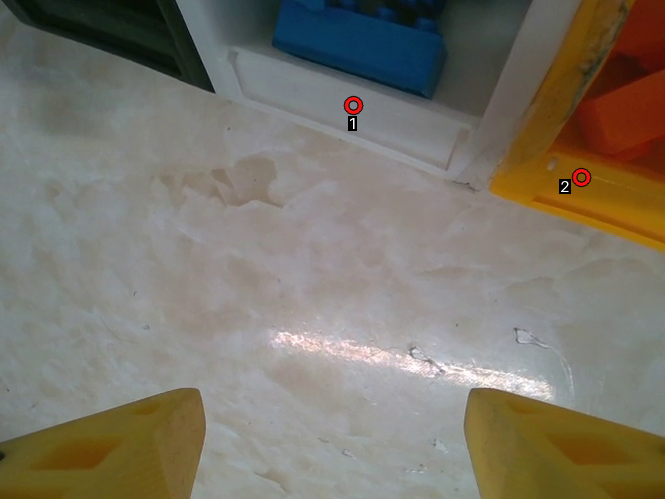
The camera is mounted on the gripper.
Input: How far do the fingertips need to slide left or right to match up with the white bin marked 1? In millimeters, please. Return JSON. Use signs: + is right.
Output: {"right_mm": 8}
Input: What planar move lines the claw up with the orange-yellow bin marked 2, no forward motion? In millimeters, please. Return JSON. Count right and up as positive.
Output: {"right_mm": 80, "up_mm": 38}
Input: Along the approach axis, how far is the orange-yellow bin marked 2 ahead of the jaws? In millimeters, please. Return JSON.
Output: {"answer_mm": 60}
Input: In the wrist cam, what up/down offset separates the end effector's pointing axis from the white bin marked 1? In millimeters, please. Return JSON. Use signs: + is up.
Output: {"up_mm": 56}
